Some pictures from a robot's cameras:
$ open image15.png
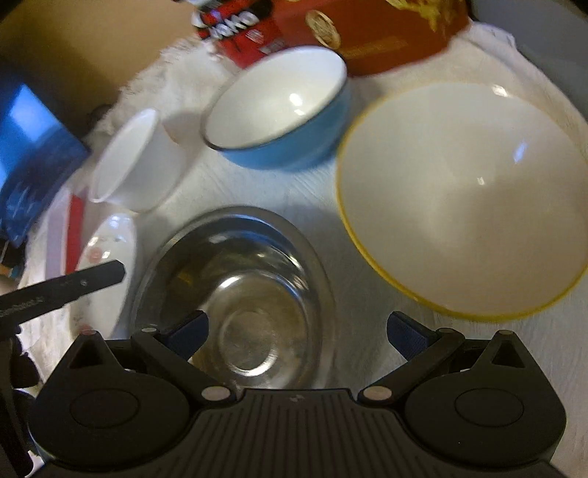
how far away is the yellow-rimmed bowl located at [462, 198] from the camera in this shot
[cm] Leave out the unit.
16.7
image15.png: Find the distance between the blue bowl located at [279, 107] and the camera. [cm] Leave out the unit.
26.4
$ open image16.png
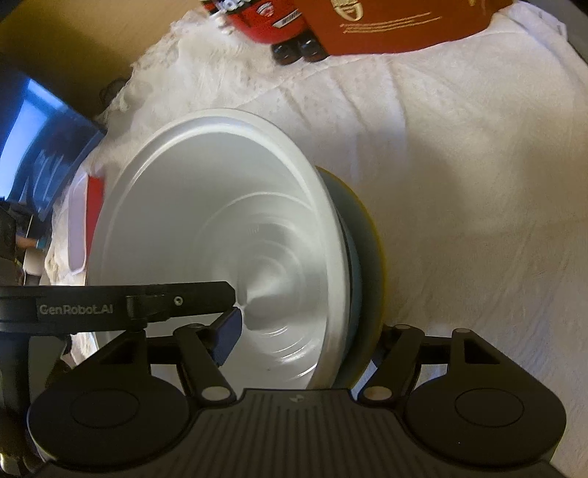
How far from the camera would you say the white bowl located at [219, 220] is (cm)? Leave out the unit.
14.0
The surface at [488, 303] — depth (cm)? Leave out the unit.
13.6
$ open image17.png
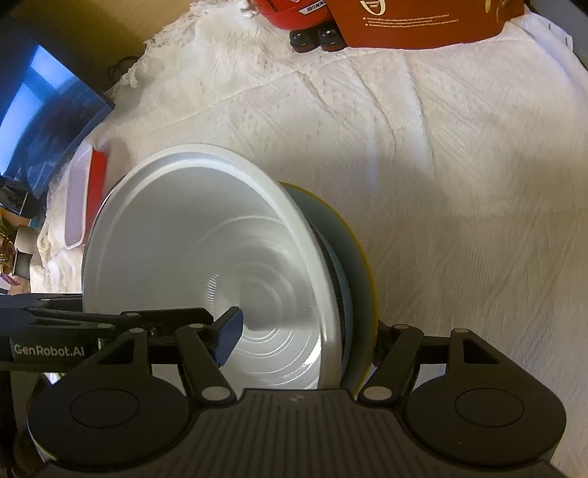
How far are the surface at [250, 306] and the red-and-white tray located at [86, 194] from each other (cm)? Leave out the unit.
36.7
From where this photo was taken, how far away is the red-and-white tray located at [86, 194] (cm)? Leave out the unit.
32.7
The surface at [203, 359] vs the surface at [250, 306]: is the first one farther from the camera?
No
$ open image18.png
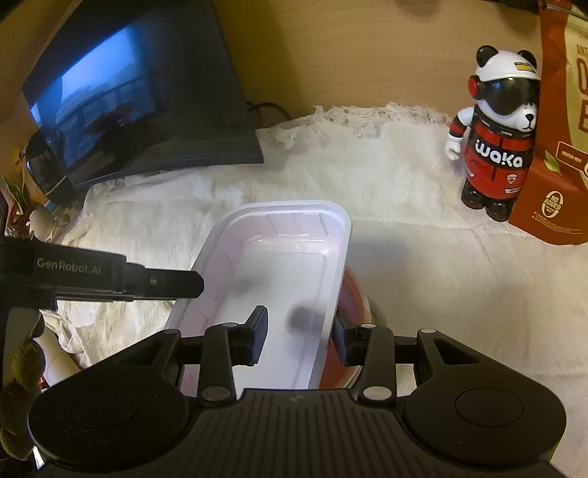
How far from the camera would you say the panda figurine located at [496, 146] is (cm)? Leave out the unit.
24.3
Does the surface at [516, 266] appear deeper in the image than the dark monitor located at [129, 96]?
No
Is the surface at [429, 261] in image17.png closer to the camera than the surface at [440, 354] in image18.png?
No
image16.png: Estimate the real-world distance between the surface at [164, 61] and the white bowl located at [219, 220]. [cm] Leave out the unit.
37.7
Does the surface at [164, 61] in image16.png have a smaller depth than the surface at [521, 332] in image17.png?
No
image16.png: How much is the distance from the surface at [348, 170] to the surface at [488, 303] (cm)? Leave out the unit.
14.4
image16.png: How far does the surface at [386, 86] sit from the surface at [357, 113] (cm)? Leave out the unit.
4.0
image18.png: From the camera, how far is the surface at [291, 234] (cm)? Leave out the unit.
19.8
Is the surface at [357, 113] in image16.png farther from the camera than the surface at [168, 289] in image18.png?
Yes
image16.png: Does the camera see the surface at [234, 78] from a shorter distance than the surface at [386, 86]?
No
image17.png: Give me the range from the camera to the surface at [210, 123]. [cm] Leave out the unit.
32.3
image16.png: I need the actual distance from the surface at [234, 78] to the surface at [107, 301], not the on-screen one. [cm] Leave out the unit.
33.1
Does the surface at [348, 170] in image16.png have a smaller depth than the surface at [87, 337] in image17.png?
No
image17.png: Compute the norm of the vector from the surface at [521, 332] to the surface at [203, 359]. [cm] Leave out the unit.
18.5
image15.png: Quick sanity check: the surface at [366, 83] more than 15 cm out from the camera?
Yes
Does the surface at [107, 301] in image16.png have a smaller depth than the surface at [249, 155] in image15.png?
Yes
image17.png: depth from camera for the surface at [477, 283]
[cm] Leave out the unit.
15.0
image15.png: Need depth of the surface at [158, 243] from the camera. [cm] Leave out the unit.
29.8
